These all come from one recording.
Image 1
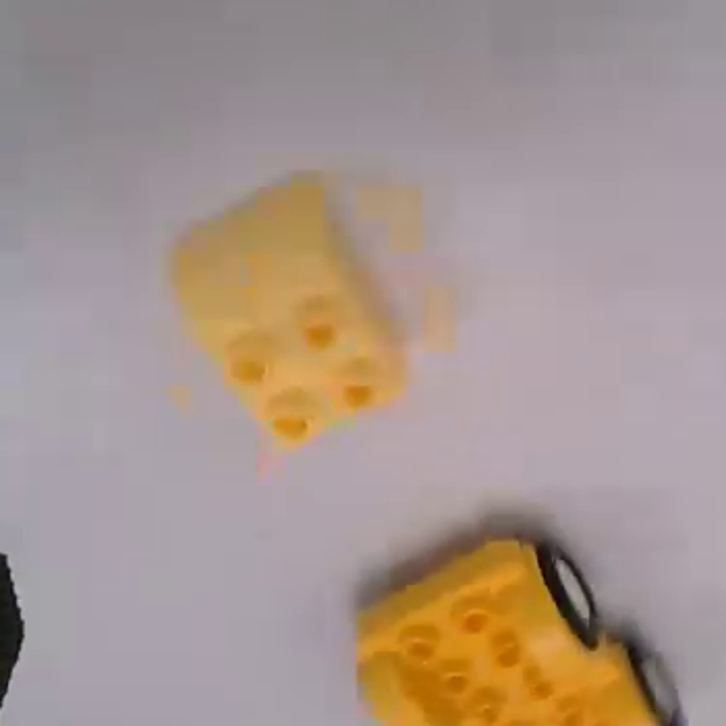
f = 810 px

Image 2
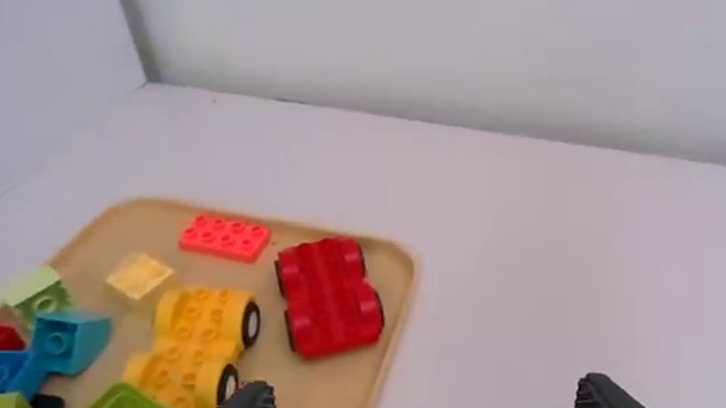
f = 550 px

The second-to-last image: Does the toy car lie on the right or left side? right
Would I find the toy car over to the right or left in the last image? left
